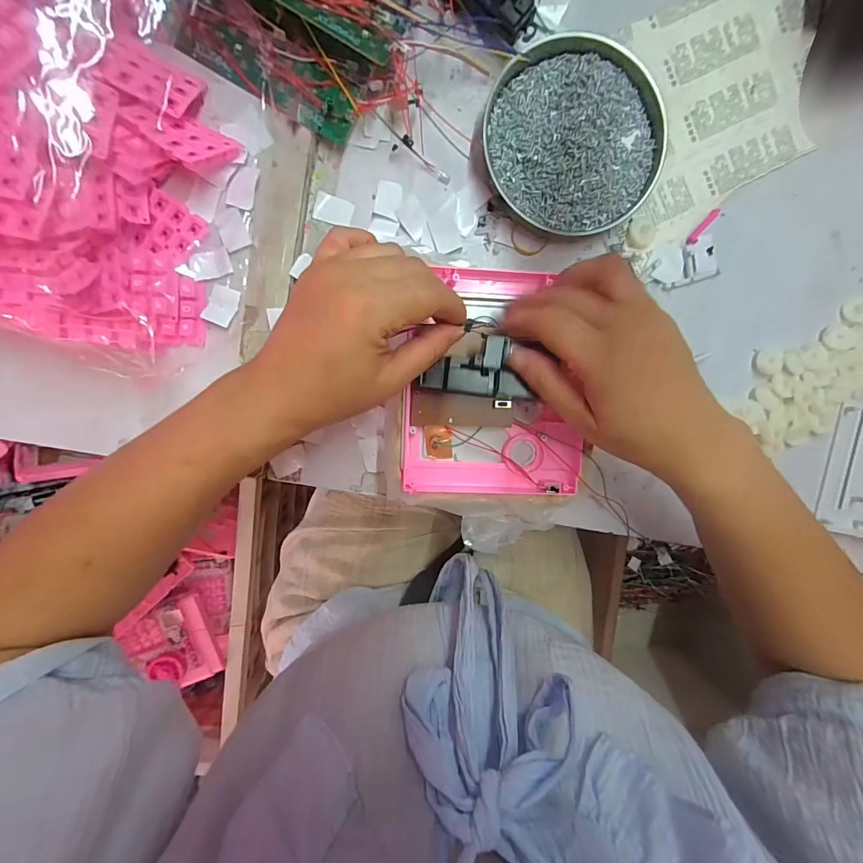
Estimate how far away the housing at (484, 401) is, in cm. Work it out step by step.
Opposite edges: (491, 269), (491, 496)
True span ≈ 16.8 cm
Span in pixels = 496 - 269 = 227 px
Focal length ≈ 410 px
Depth = focal length × true span / span in pixels = 410 × 16.8 / 227 = 30.3 cm
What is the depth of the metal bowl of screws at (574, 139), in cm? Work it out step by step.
Opposite edges: (573, 32), (573, 238)
True span ≈ 15.8 cm
Span in pixels = 238 - 32 = 206 px
Depth = focal length × true span / span in pixels = 410 × 15.8 / 206 = 31.4 cm
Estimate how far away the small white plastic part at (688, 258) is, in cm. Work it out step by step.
Opposite edges: (648, 274), (716, 254)
True span ≈ 5.9 cm
Span in pixels = √((716 - 648)² + (274 - 254)²) = 71 px
Depth = focal length × true span / span in pixels = 410 × 5.9 / 71 = 34.1 cm
